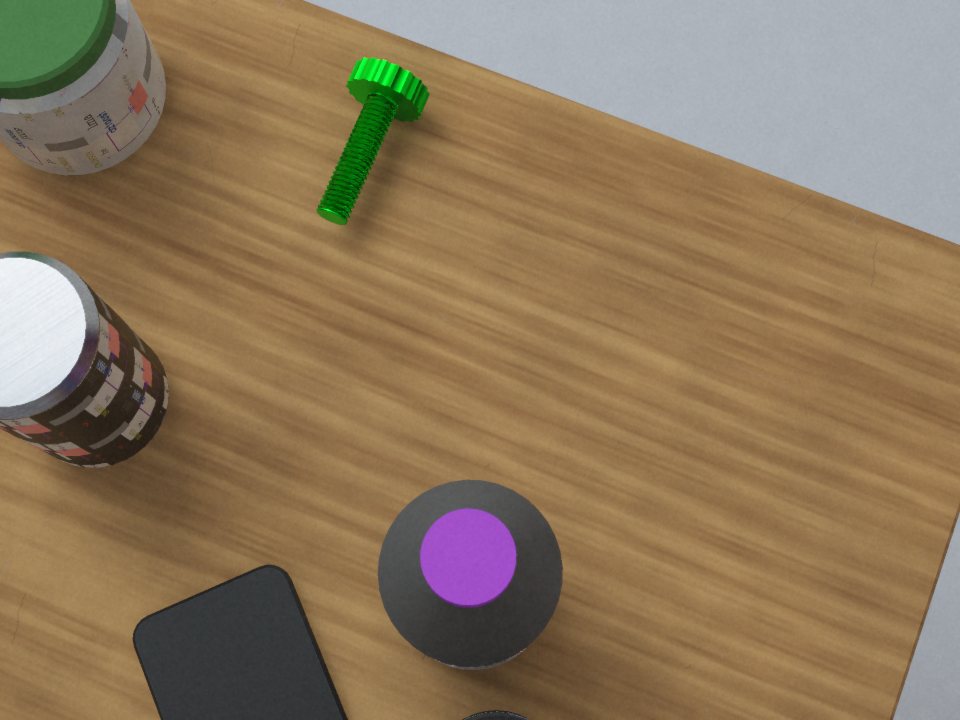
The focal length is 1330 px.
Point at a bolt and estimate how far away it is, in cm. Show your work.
Position in the image: (380, 106)
Edge pixels: (331, 221), (398, 65)
Span in the image = sqrt((398 - 331)**2 + (221 - 65)**2) = 170 px
True span ~ 7.8 cm
Depth = focal length * true span / span in the image = 1330 * 7.8 / 170 = 61.0 cm
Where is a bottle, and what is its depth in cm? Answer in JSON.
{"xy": [470, 573], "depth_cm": 41.3}
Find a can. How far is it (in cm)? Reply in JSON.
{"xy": [73, 367], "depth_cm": 49.5}
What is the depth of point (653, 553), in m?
0.60
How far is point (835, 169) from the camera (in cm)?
145.1
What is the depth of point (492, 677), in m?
0.59
